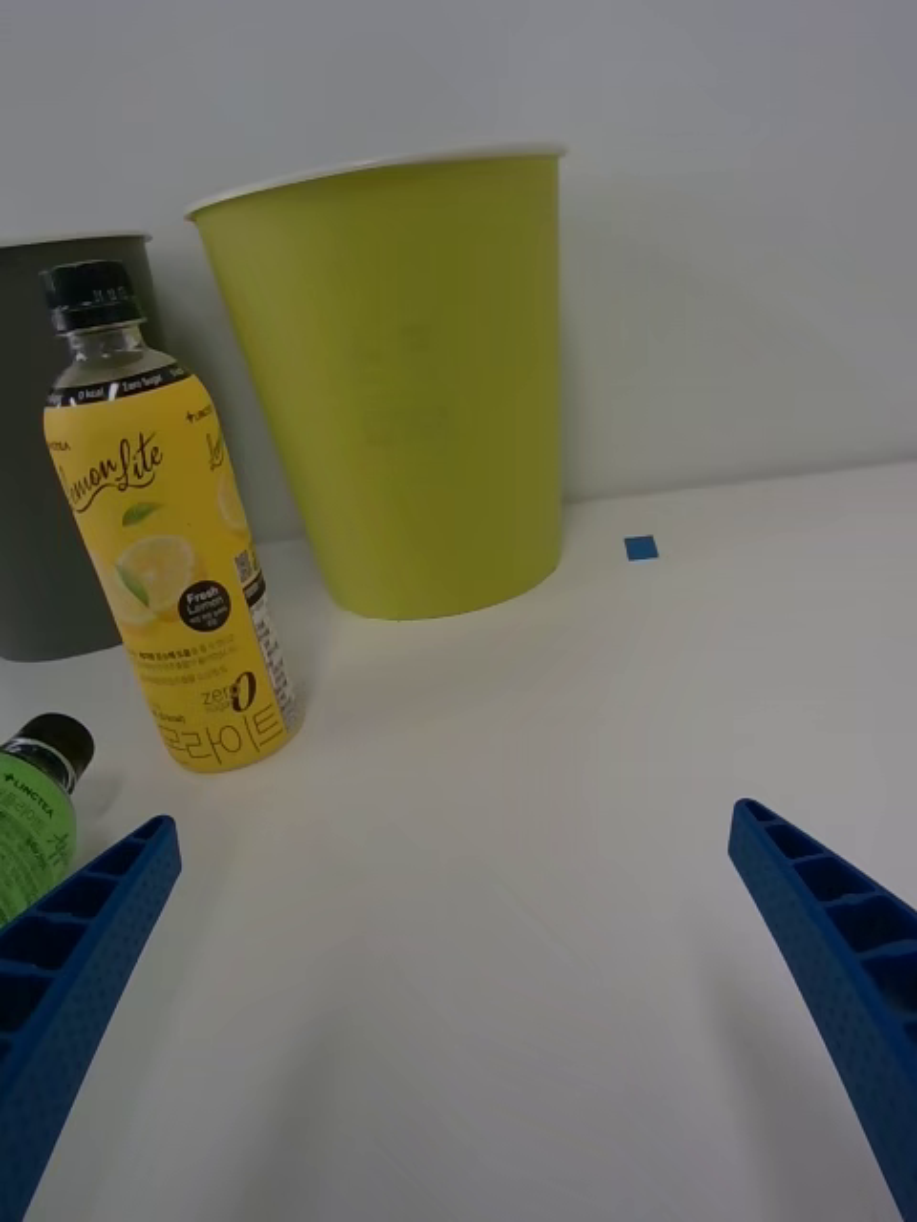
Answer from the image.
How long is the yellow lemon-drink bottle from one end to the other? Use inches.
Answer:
Maybe 8.1 inches.
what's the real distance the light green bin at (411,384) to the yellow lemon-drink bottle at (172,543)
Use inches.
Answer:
Somewhere around 5.8 inches.
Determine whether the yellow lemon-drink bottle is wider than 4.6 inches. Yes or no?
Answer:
No
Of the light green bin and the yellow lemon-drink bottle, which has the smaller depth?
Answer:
The yellow lemon-drink bottle is nearer the lens.
